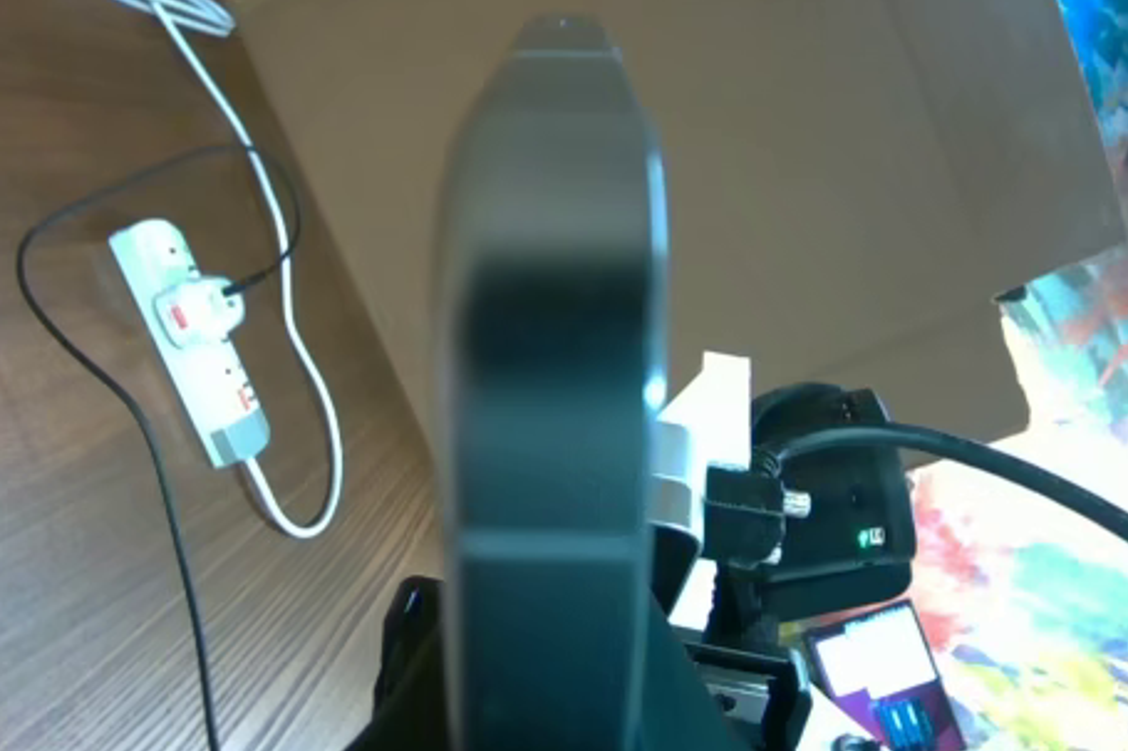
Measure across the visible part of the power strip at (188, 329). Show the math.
Physical span ≈ 20.2 cm
Opposite edges: (138, 223), (249, 458)
Apparent span = sqrt((249 - 138)^2 + (458 - 223)^2) = 260 px
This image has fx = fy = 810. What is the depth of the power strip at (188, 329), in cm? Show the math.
Depth = focal length * physical span / apparent span = 810 * 20.2 / 260 = 62.9 cm
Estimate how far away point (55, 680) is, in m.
0.460
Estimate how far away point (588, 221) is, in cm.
5.4
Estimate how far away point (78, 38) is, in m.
0.655
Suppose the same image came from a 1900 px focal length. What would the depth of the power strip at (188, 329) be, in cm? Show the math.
Depth = focal length * physical span / apparent span = 1900 * 20.2 / 260 = 147.6 cm
